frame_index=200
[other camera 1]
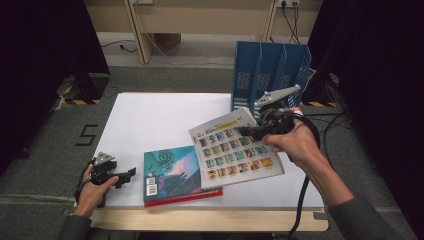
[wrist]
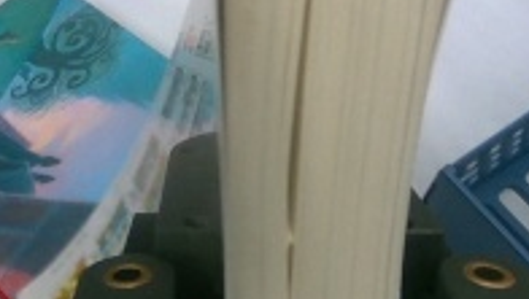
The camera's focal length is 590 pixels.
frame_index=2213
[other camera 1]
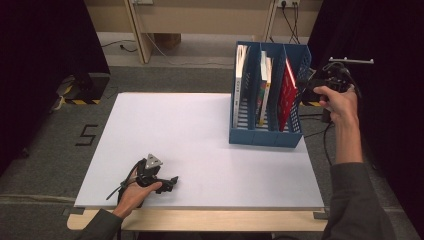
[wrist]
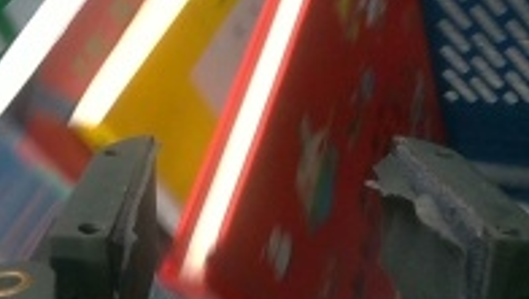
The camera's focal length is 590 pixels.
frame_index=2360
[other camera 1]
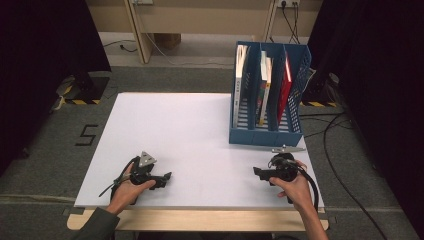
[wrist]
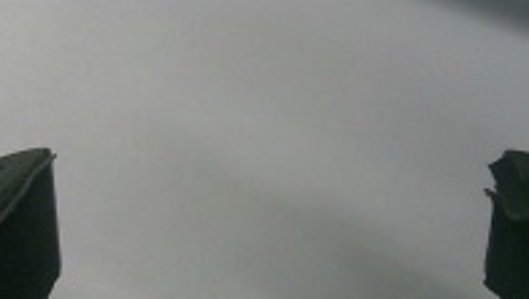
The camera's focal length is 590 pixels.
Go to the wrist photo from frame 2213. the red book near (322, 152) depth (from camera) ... 166 millimetres
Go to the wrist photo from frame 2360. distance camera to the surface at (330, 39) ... 165 millimetres
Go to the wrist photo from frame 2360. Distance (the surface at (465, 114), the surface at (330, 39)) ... 41 millimetres
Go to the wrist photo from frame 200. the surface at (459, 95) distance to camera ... 422 millimetres
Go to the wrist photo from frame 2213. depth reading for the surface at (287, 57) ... 143 millimetres
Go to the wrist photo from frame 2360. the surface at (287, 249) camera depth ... 143 millimetres
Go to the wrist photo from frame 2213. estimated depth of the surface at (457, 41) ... 323 millimetres
